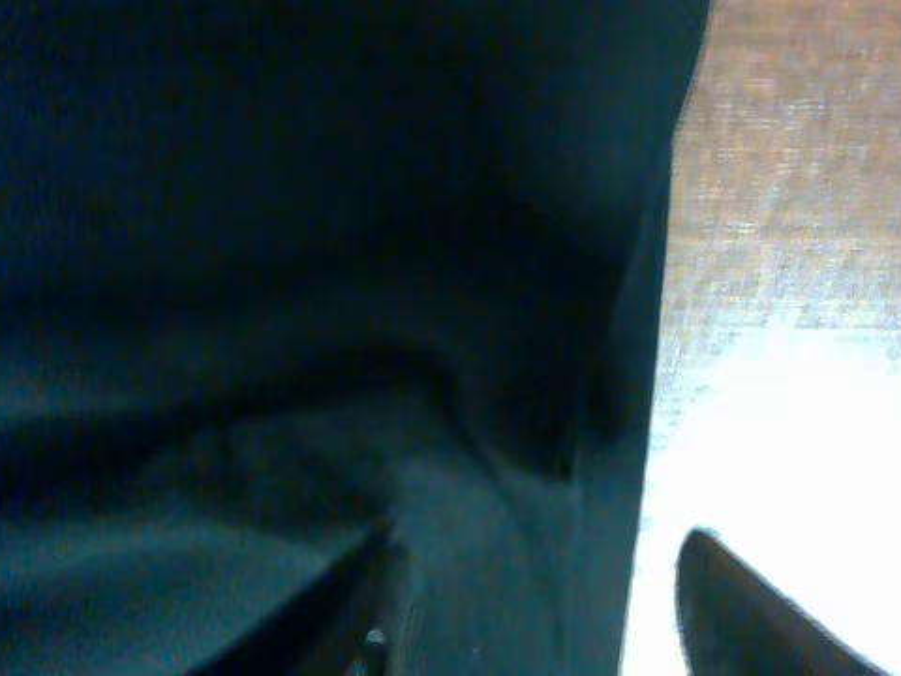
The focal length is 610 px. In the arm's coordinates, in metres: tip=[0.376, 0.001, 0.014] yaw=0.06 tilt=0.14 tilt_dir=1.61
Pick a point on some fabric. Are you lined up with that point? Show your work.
Fabric: pixel (308, 205)
Spot straight below the gripper: (542, 488)
Offset right in the image ≈ -0.038 m
Offset up in the image ≈ 0.052 m
Image right, in the arm's axes = (cos(yaw), sin(yaw)) = (cos(0.06), sin(0.06)) = (0.998, 0.060)
Image up, in the arm's axes = (-sin(yaw), cos(yaw)) = (-0.060, 0.998)
Move = offset right × image right + offset up × image up = -0.038 × (0.998, 0.060) + 0.052 × (-0.060, 0.998) = (-0.041, 0.050) m
Target = tip + move = (0.376, 0.001) + (-0.041, 0.050) = (0.335, 0.051) m
Distance to move = √((-0.041)² + 0.050²) = 0.065 m
Lined up (within 0.02 m)? 0.065 ≥ 0.02, so no
